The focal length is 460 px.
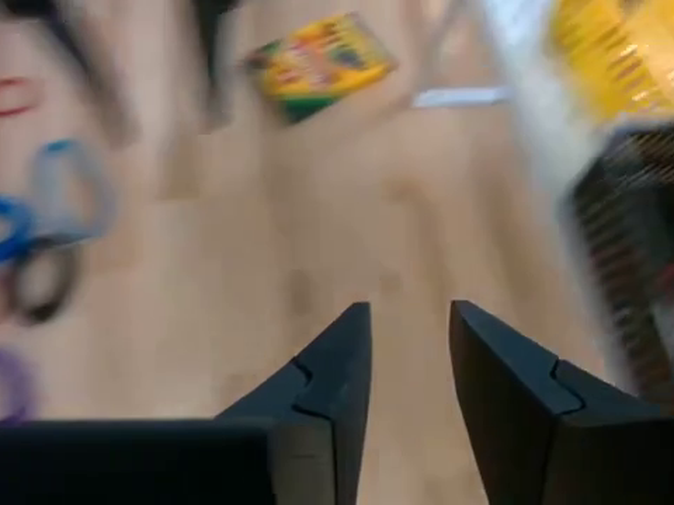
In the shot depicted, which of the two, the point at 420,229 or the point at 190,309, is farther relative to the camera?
the point at 420,229

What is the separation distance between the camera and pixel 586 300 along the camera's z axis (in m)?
0.218

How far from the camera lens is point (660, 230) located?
0.739 feet

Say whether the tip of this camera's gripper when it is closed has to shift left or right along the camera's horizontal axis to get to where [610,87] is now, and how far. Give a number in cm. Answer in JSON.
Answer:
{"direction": "right", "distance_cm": 12.6}

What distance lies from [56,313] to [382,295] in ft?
0.706

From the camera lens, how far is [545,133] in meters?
0.239

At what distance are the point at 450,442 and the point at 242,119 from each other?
0.947 ft

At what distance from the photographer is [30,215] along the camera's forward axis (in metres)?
0.322

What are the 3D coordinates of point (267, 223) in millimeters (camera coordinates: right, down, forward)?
(-50, -21, 344)

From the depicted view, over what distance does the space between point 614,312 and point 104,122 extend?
357 mm

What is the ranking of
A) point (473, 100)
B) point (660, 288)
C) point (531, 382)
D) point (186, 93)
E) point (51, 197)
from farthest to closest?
point (473, 100)
point (186, 93)
point (51, 197)
point (660, 288)
point (531, 382)

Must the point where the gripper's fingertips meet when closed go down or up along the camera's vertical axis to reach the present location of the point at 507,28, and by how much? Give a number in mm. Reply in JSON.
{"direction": "up", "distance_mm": 149}

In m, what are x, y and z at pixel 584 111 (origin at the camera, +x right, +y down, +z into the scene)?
(0.141, -0.080, 0.247)

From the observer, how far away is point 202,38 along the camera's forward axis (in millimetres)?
223

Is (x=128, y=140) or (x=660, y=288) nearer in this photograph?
(x=660, y=288)

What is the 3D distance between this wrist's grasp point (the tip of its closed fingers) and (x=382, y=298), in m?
0.232

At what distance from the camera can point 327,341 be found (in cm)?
8.2

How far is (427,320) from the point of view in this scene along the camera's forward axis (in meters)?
0.339

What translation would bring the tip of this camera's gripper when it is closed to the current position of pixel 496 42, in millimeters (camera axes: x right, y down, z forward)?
(74, -141, 151)

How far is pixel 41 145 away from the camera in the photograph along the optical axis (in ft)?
1.111

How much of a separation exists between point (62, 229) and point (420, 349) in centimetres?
26.0

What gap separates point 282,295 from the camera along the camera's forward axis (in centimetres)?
33.0

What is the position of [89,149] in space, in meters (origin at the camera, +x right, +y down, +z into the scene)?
(-0.178, -0.075, 0.343)

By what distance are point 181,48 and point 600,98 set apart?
1.039ft

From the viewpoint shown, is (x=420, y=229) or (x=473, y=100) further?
(x=473, y=100)

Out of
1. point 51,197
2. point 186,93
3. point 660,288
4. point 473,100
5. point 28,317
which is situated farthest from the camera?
point 473,100

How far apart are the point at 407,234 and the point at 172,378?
0.640ft
